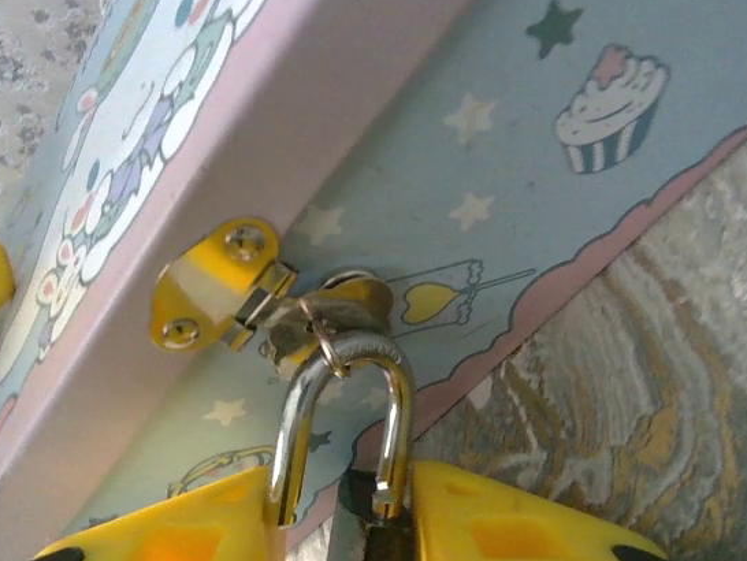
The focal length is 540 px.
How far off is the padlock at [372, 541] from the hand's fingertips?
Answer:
0.009m
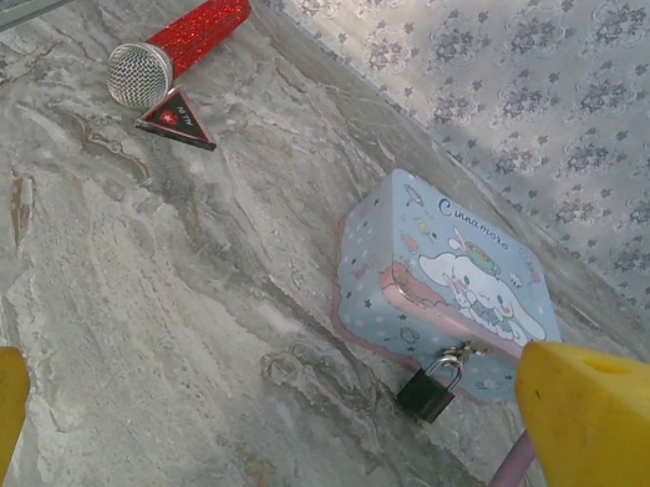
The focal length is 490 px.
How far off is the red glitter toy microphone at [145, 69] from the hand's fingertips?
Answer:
0.312m
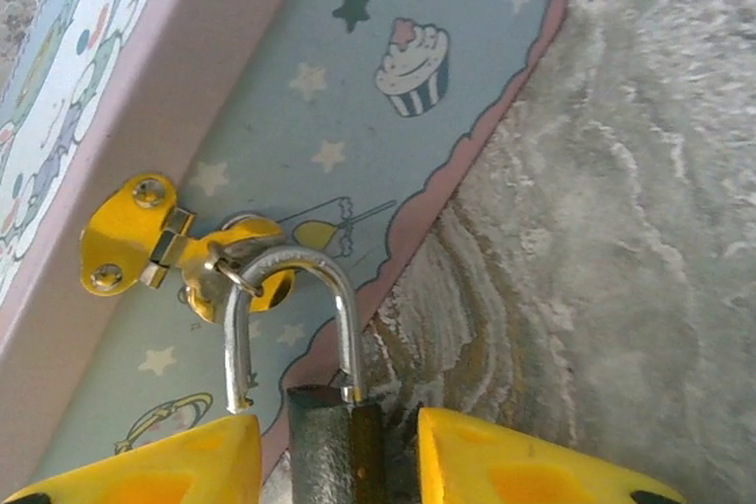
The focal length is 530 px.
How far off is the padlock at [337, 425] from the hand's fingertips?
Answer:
0.004m
